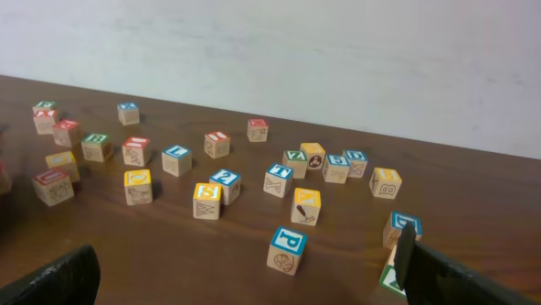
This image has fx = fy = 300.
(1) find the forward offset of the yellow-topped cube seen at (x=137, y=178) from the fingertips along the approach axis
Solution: 242 mm from the fingertips.
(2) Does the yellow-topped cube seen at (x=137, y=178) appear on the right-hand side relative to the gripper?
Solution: no
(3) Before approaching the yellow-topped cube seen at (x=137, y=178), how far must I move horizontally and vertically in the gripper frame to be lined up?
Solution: It's 131 mm to the left and 91 mm down.
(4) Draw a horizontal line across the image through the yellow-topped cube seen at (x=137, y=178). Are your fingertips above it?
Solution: No.
